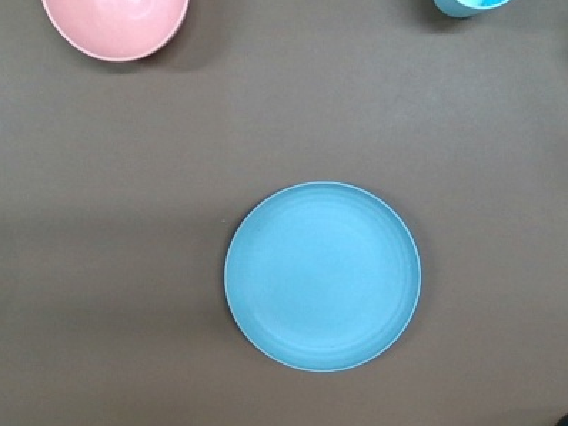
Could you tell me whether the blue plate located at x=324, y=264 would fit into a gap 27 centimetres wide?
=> Yes.
